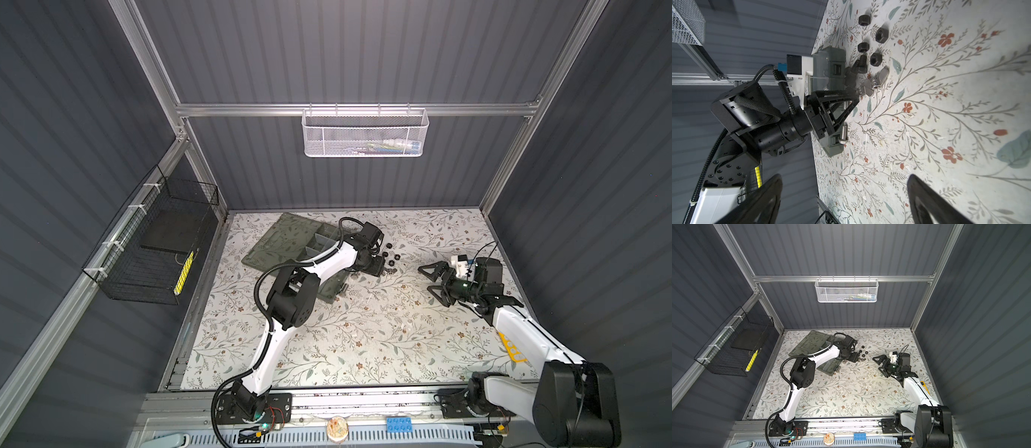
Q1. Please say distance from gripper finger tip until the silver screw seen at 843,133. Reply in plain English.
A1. 272 mm in a straight line.

